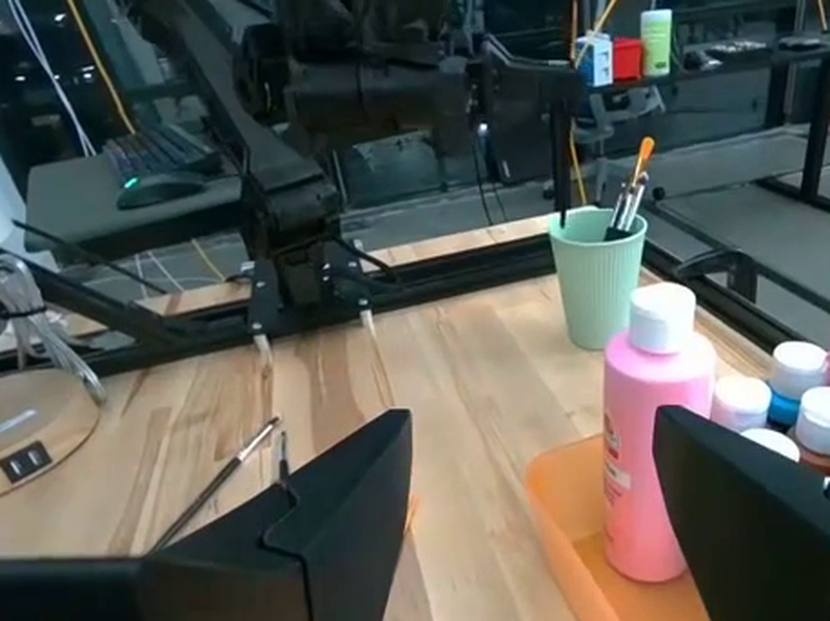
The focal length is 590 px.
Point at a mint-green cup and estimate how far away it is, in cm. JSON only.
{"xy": [598, 266], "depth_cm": 47.4}
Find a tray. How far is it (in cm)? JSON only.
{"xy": [647, 618], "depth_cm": 30.1}
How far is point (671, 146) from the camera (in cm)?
401.2
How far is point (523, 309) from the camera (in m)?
0.604
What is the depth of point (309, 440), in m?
0.455
